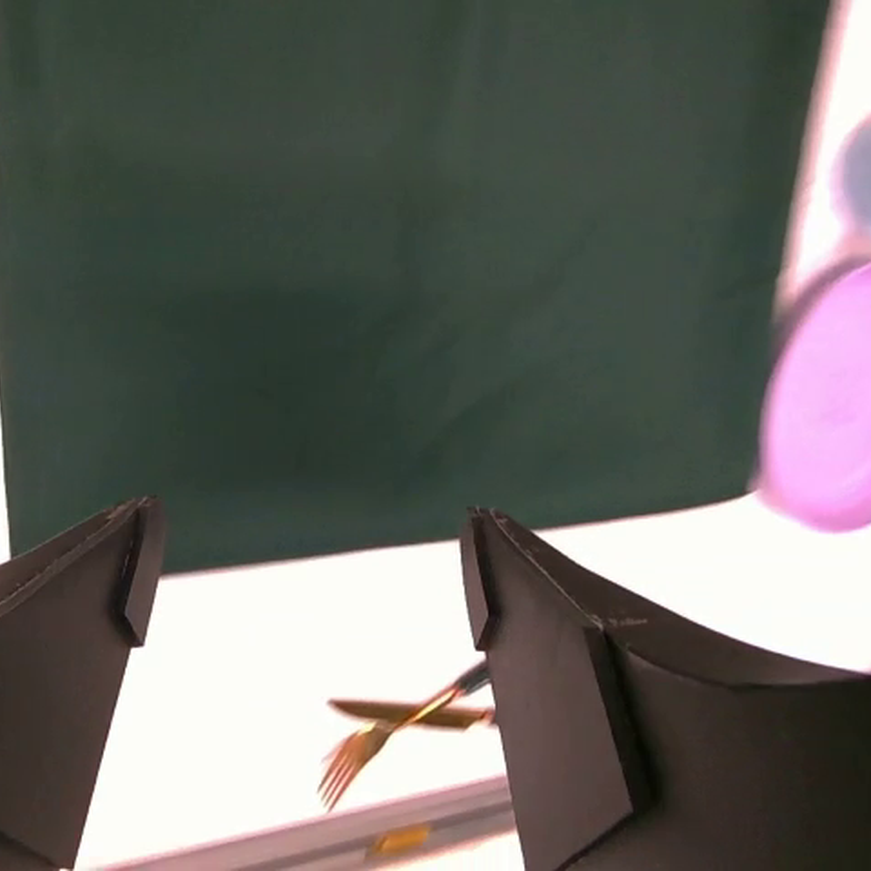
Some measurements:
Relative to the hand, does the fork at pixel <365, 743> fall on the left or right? right
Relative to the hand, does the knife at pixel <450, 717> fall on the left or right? right
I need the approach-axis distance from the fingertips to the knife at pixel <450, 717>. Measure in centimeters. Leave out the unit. 7.5
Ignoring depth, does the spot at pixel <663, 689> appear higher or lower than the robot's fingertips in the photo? lower
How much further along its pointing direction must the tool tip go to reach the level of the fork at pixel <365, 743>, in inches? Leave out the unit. 2.2
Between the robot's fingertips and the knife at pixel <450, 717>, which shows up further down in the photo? the knife at pixel <450, 717>
